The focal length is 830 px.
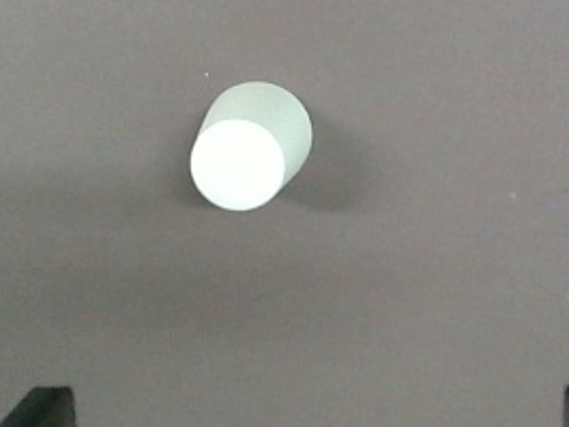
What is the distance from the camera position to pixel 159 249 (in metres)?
0.611

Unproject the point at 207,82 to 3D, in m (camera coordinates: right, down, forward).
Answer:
(-0.053, -0.090, 0.570)

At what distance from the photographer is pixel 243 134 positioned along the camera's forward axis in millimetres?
488

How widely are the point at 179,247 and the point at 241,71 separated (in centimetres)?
13.6

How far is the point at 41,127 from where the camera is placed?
59.3 centimetres

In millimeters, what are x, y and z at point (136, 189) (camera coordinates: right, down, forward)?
(-104, -18, 599)

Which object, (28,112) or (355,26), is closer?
(355,26)

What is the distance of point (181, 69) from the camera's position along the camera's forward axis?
1.869 feet

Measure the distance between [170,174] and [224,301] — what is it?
101mm

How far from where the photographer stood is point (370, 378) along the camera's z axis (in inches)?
24.54

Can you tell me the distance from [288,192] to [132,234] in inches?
4.62

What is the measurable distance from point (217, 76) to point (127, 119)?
0.071 meters

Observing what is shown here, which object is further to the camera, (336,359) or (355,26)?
(336,359)

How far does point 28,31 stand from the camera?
1.880ft

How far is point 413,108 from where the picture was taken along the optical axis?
55.9 cm

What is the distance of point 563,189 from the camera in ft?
1.852

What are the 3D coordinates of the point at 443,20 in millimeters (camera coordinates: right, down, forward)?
(106, -129, 539)

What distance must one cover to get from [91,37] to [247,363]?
0.260 metres

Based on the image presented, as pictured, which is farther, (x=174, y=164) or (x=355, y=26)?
(x=174, y=164)

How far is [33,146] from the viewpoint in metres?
0.598

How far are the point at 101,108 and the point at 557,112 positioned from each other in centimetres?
31.3
